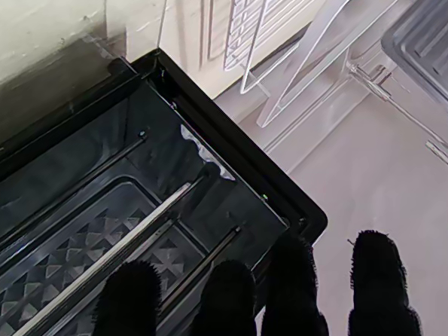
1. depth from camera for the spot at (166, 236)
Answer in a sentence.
Looking through the camera, the spot at (166, 236) is about 42.2 cm away.
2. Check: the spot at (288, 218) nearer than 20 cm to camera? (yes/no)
no
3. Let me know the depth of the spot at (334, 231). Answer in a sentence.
Measured from the camera, the spot at (334, 231) is 62.1 cm away.
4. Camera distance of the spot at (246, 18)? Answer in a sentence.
From the lens, the spot at (246, 18) is about 42.2 cm away.
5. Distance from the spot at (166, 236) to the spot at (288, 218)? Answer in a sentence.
The 3D distance between the spot at (288, 218) and the spot at (166, 236) comes to 17.3 cm.
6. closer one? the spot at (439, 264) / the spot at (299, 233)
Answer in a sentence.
Between the spot at (439, 264) and the spot at (299, 233), the one that comes first in depth is the spot at (299, 233).
